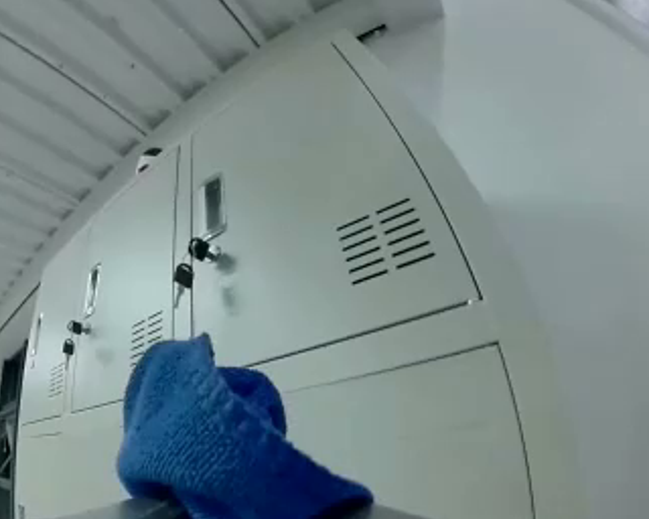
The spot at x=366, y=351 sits 0.22 metres from the camera.
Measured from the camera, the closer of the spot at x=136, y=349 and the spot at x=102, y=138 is the spot at x=136, y=349.
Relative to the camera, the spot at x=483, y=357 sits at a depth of 0.19 metres.
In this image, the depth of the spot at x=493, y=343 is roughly 0.20 metres.
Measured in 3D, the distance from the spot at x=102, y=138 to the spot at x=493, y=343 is 1.91 metres.
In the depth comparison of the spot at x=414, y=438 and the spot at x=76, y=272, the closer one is the spot at x=414, y=438.
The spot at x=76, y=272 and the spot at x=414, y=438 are 0.66 metres apart.
